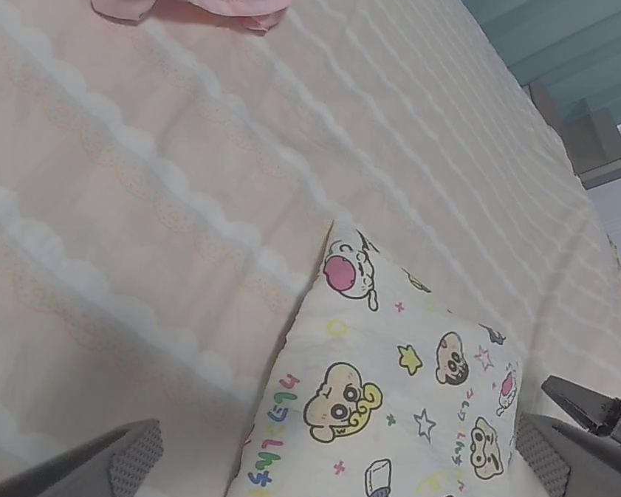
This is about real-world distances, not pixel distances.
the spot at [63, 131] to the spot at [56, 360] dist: 116 millimetres
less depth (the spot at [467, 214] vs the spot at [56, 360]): The spot at [56, 360]
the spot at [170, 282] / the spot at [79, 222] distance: 57 millimetres
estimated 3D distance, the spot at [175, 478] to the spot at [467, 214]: 447 millimetres
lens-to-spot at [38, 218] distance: 162 millimetres
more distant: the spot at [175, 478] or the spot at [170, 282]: The spot at [170, 282]
